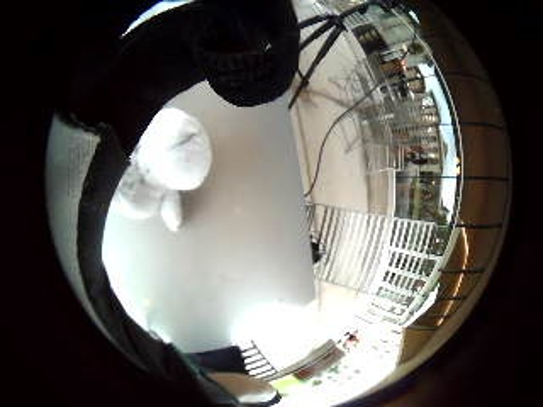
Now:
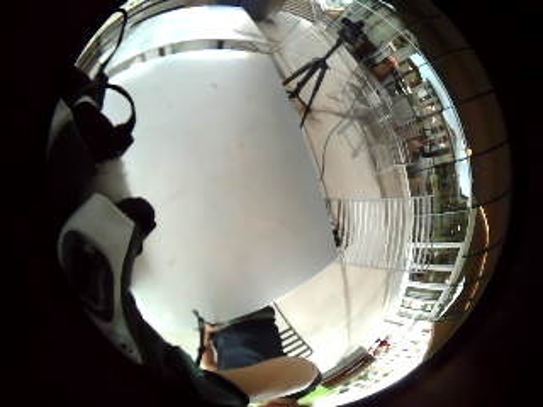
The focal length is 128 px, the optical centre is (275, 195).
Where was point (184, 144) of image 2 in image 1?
out of view
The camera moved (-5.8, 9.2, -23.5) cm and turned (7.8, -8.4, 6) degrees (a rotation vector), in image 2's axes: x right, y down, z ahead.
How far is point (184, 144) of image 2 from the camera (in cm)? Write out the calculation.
In image 1: out of view, so can't triangulate
Depth by eye: about 27.2 cm
